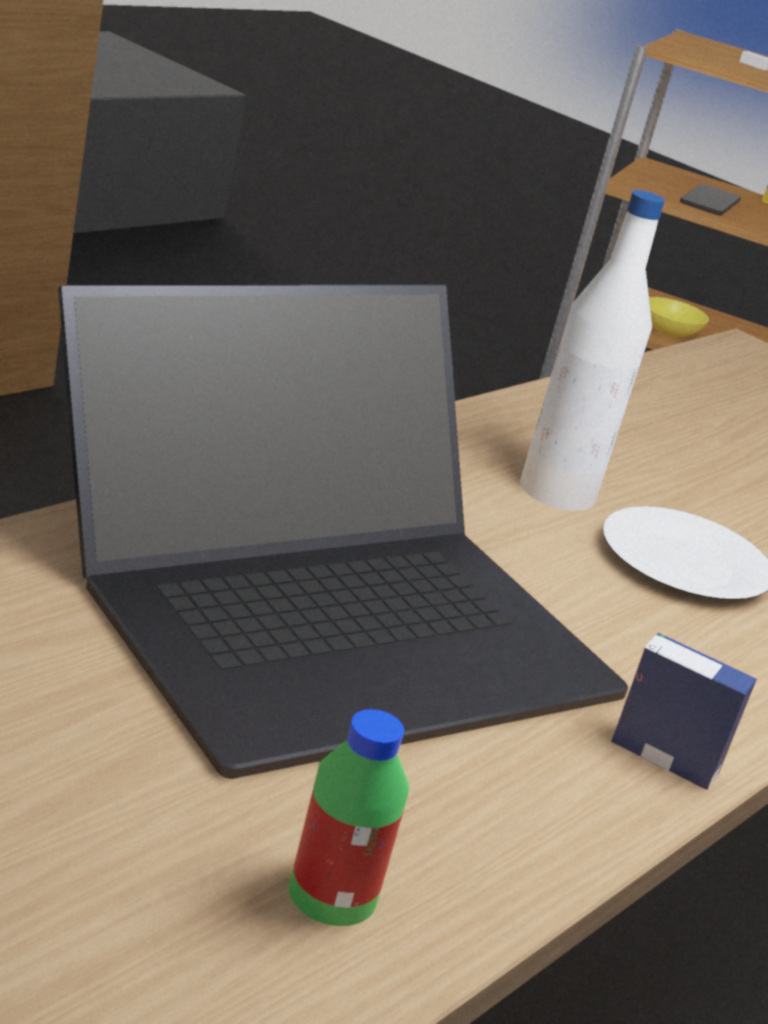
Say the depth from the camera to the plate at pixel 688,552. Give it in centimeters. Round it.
142 cm
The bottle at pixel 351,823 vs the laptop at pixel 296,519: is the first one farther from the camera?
no
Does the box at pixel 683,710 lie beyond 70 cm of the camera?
yes
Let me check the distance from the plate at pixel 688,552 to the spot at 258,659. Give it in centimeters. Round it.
50 cm
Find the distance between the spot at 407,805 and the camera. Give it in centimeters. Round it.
101 cm
